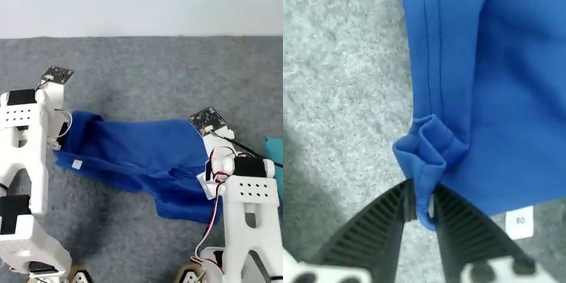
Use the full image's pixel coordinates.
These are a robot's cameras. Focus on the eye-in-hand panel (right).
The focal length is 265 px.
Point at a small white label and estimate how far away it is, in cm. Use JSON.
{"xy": [519, 221], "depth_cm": 20.1}
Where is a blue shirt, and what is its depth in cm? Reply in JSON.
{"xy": [525, 88], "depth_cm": 15.8}
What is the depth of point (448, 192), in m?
0.12
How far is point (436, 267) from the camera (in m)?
0.22
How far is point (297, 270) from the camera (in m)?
0.07
